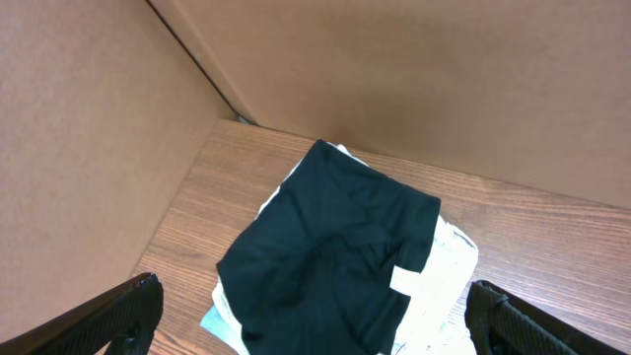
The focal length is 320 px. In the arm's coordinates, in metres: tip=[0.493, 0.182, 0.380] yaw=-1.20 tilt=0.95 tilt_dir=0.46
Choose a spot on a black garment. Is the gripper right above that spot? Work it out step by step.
Black garment: pixel (345, 226)
Where the gripper would land: (349, 331)
Error right in the image: about 0.000 m
Error up in the image: about 0.117 m
Image right, in the arm's axes = (cos(yaw), sin(yaw)) = (cos(-1.20), sin(-1.20)) = (0.362, -0.932)
Image up, in the arm's axes = (-sin(yaw), cos(yaw)) = (0.932, 0.362)
Move = error right * image right + error up * image up = 0.000 * (0.362, -0.932) + 0.117 * (0.932, 0.362) = (0.109, 0.042) m
Goal = tip + move = (0.493, 0.182) + (0.109, 0.042) = (0.602, 0.224) m
Distance to move = sqrt(0.109^2 + 0.042^2) = 0.117 m
Lined up (within 0.02 m)? 0.117 >= 0.02, so no
